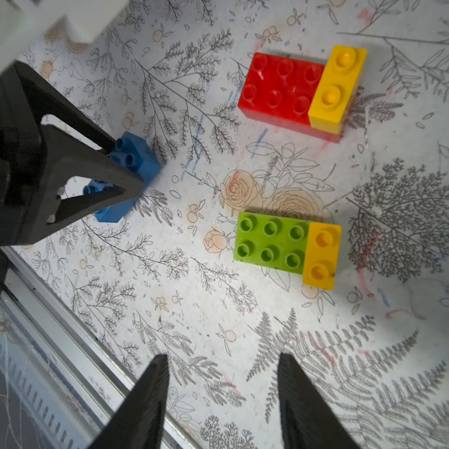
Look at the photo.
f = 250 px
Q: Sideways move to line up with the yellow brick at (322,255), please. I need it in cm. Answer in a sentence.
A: The off-center distance of the yellow brick at (322,255) from the gripper centerline is 5.1cm right.
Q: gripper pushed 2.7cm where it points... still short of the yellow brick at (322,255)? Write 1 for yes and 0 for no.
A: 1
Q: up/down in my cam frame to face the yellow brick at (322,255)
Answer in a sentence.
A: Pointing the TCP at the yellow brick at (322,255) means moving it in the image up.
